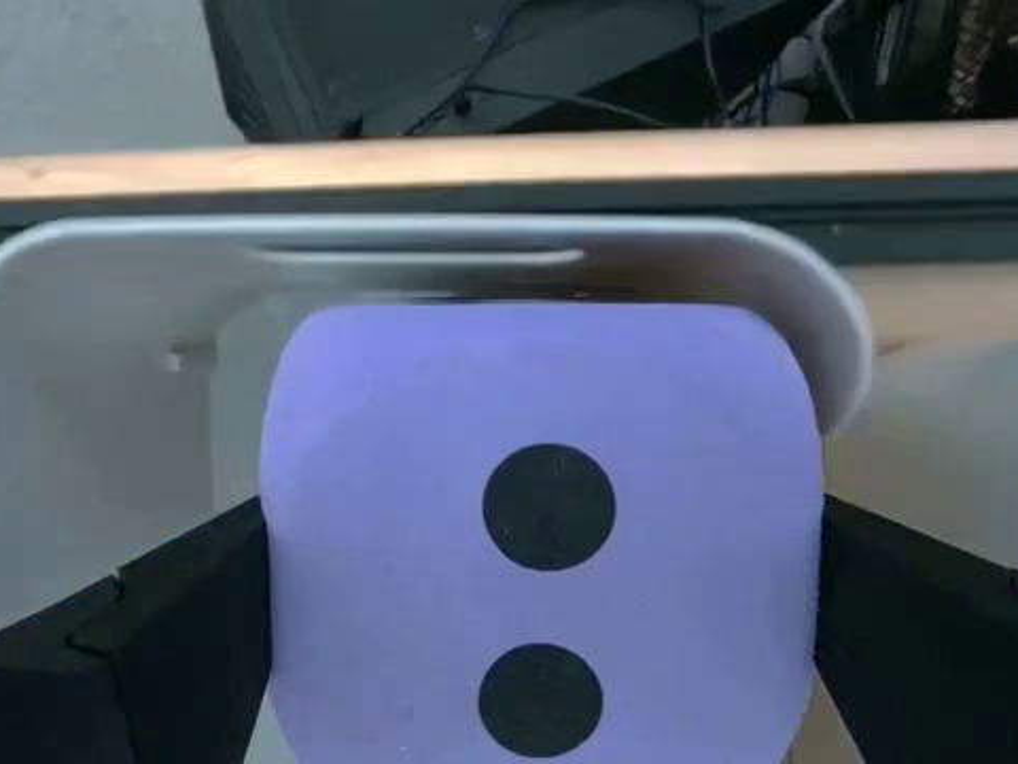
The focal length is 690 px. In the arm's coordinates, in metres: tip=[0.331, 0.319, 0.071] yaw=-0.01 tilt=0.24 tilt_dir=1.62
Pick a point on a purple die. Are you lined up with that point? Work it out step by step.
Purple die: pixel (539, 533)
Going straight down, the gripper lands at: (533, 508)
Gap right in the image ~ -0.001 m
Gap up in the image ~ 0.003 m
Image right, in the arm's axes = (cos(yaw), sin(yaw)) = (cos(-0.01), sin(-0.01)) = (1.000, -0.010)
Image up, in the arm's axes = (-sin(yaw), cos(yaw)) = (0.010, 1.000)
Move = gap right * image right + gap up * image up = -0.001 * (1.000, -0.010) + 0.003 * (0.010, 1.000) = (-0.001, 0.003) m
New position = tip + move = (0.331, 0.319) + (-0.001, 0.003) = (0.330, 0.322) m
Distance to move = sqrt((-0.001)**2 + 0.003**2) = 0.003 m
Lined up (within 0.02 m)? 0.003 < 0.02, so yes
